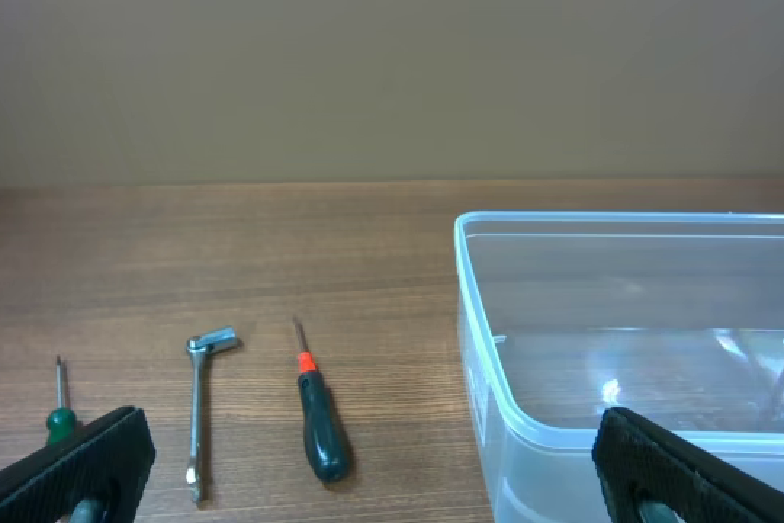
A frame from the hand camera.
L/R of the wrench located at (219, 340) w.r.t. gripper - left
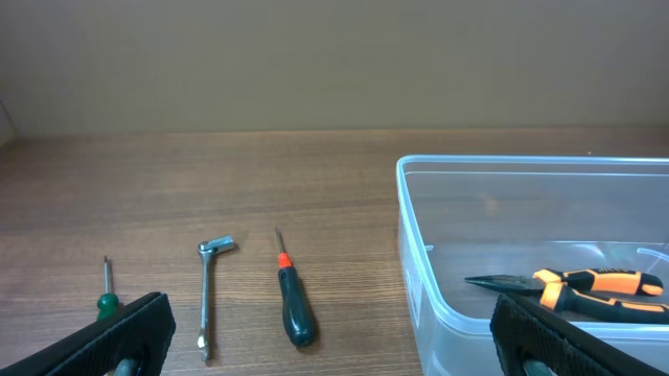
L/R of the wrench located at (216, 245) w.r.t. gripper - left
